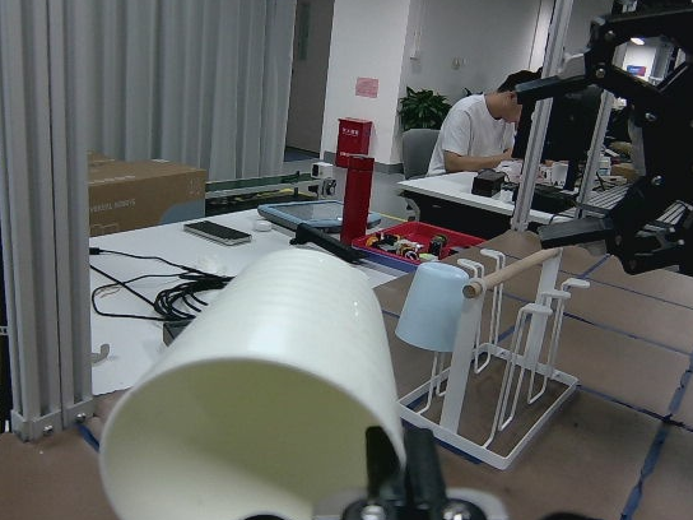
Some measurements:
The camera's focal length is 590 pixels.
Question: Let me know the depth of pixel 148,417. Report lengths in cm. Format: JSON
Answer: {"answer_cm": 16.3}

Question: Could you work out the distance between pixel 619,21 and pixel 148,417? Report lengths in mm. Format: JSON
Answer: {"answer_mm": 286}

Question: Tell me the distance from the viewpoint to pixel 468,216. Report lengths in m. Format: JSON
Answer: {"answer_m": 2.206}

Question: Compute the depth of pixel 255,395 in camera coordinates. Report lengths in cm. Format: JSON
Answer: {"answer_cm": 19.5}

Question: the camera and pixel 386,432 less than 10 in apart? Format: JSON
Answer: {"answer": true}

